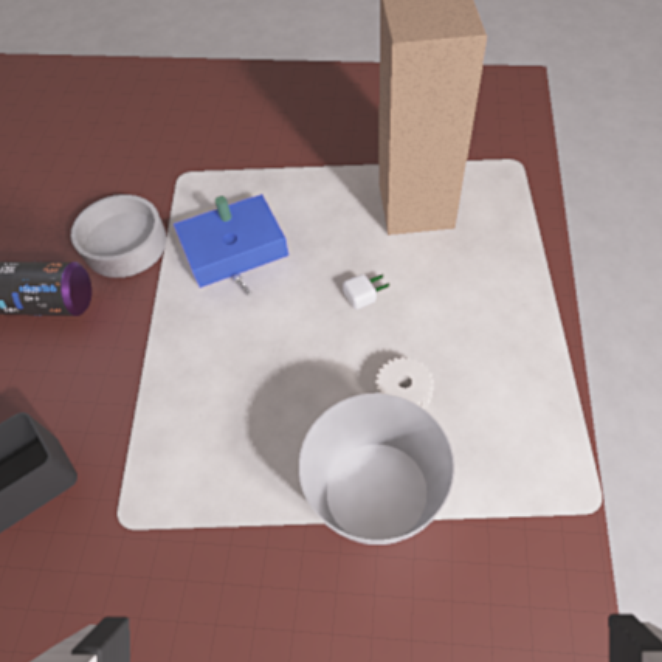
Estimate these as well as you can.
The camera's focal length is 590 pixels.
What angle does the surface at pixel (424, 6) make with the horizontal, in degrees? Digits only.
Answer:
0
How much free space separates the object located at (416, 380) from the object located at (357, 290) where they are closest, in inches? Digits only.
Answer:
3
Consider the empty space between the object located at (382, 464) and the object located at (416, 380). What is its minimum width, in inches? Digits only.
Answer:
1
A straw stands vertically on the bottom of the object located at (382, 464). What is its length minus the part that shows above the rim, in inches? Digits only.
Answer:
3
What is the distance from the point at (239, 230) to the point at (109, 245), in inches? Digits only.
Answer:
6
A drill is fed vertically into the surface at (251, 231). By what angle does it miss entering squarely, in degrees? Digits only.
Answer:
0
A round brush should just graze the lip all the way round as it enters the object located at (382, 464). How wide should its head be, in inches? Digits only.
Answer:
4
